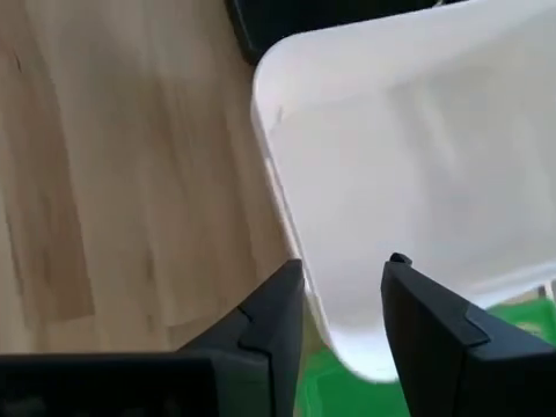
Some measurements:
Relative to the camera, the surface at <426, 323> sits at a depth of 7.1 cm.
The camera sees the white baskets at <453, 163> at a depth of 27.2 cm.
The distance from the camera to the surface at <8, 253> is 26.4 cm.
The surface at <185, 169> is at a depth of 28.4 cm.
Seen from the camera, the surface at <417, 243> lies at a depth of 26.8 cm.
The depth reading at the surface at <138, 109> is 28.3 cm.
